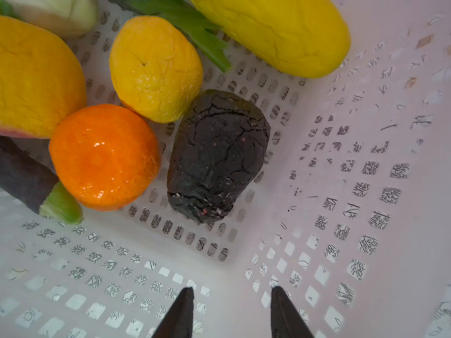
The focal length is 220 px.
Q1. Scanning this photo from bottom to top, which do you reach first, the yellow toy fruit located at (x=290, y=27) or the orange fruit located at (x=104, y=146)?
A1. The orange fruit.

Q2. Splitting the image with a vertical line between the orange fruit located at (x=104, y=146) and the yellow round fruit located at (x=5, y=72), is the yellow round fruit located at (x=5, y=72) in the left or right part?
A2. Left.

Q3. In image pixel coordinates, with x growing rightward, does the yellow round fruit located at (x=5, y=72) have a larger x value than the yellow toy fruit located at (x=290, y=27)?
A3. No.

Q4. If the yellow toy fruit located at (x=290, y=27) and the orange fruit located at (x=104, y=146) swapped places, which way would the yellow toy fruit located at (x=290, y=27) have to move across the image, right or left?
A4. Left.

